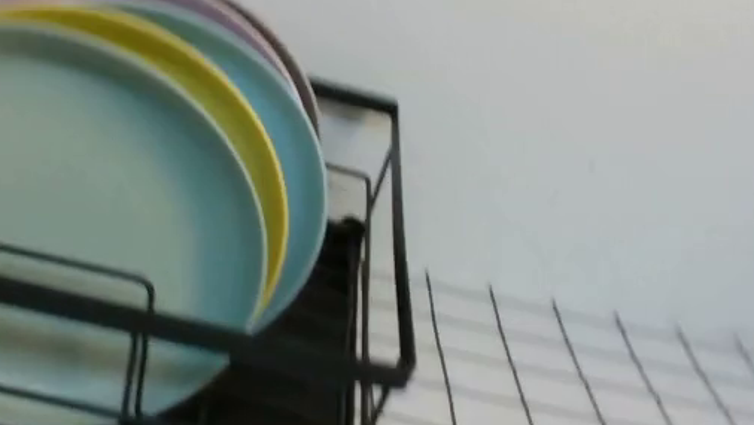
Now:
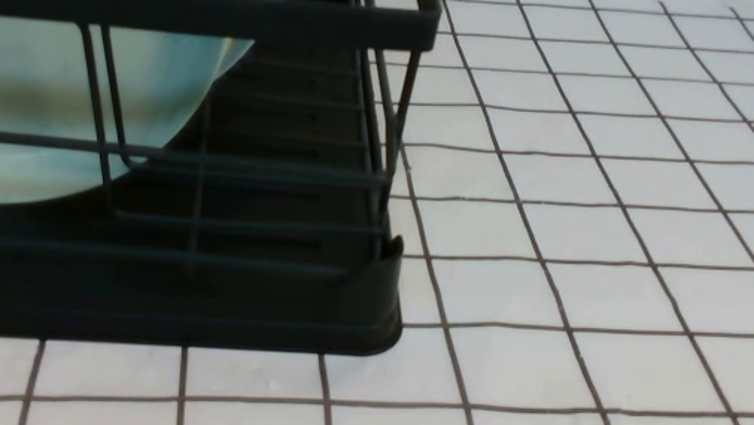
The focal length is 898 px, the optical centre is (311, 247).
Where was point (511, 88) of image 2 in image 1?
[475, 371]
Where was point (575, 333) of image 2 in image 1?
out of view
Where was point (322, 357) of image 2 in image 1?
out of view
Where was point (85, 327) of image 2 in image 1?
out of view
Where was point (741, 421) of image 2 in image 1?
out of view
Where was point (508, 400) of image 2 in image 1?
out of view
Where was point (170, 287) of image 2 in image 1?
out of view
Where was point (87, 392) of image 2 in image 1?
out of view
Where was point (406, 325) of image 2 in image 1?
out of view
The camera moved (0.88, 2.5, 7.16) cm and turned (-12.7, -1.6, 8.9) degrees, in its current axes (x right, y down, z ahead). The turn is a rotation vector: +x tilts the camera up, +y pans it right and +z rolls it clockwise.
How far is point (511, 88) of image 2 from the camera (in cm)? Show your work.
Match in image 1: (475, 371)
Lens distortion: small
Corrected for the turn = (475, 371) rotated by (12.7, 1.6, -8.9) degrees = (502, 143)
Parallax in y = 143 - 88 = 55 px
Pixels from centre = 143 - 247 = -104 px
Depth = (focal length × move down - pixels from centre × move ahead) / parallax = (898 × 2.5 - (-104) × 7.16) / 55 = (2245 - (-744.64)) / 55 = 2989.64 / 55 = 54.4 cm
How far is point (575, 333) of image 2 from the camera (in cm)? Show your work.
Match in image 1: out of view, so can't triangulate
Depth by eye ≈ 38.3 cm
